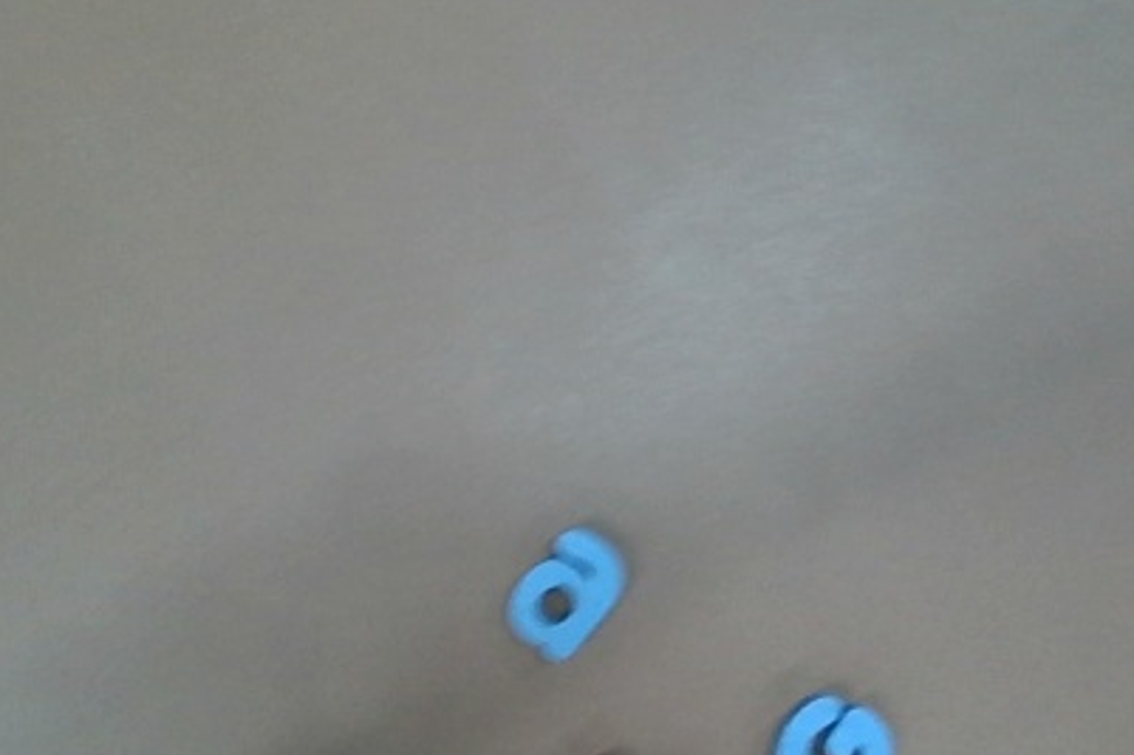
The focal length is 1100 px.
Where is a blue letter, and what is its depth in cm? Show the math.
Position in the image: (586, 572)
Edge pixels: (525, 640), (611, 545)
Span in pixels = sqrt((611 - 525)**2 + (640 - 545)**2) = 128 px
True span ~ 3.5 cm
Distance from the camera = focal length * true span / span in pixels = 1100 * 3.5 / 128 = 30.1 cm
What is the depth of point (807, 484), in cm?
30.7
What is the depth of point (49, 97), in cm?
28.7
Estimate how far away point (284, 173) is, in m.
0.293
